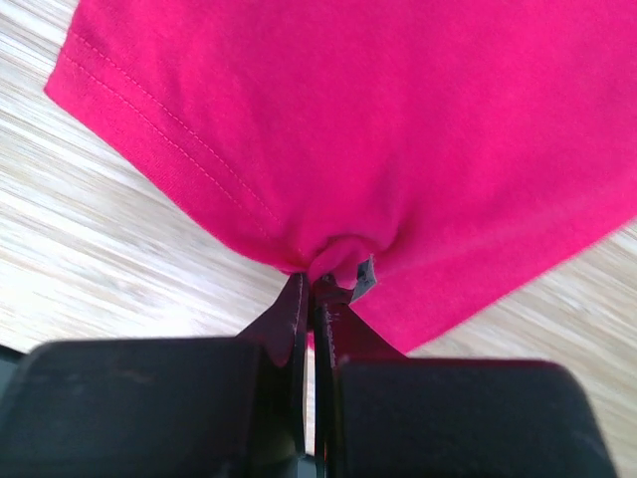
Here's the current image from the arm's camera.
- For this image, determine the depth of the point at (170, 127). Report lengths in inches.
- about 5.1 in
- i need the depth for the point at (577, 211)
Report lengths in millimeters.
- about 143 mm
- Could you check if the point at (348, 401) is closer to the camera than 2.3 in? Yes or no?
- yes
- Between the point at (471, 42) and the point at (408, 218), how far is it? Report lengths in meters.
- about 0.060 m
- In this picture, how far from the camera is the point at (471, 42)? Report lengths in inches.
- about 4.7 in
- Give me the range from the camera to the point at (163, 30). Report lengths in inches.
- about 4.6 in
